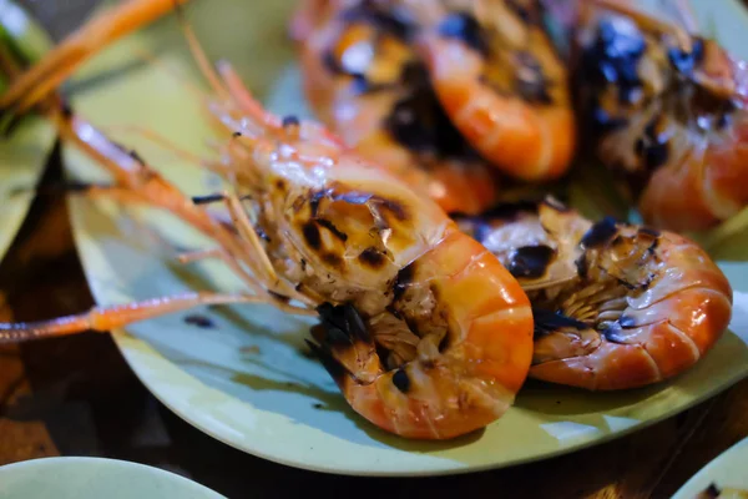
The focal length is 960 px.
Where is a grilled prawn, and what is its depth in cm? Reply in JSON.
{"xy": [608, 293], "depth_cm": 29.9}
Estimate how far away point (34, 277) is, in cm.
36.3
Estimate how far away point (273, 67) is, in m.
0.436
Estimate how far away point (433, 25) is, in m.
0.372
